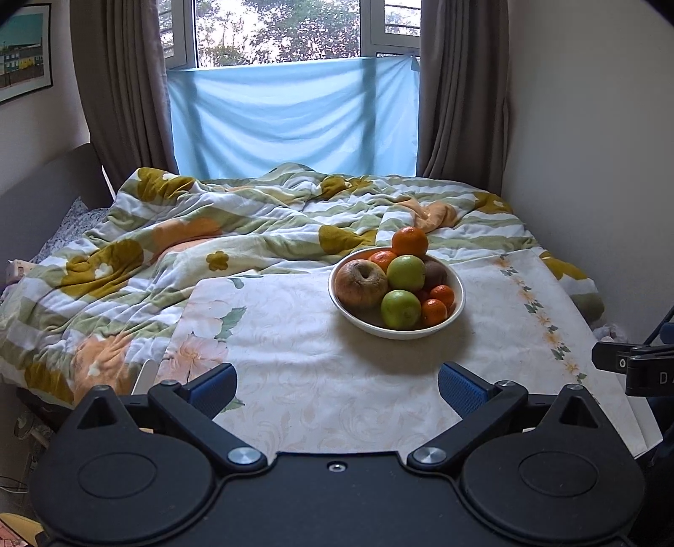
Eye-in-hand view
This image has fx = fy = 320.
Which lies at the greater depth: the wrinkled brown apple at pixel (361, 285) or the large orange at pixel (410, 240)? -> large orange
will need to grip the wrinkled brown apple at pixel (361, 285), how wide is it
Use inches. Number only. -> 2.7
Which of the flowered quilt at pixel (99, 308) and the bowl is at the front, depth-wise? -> bowl
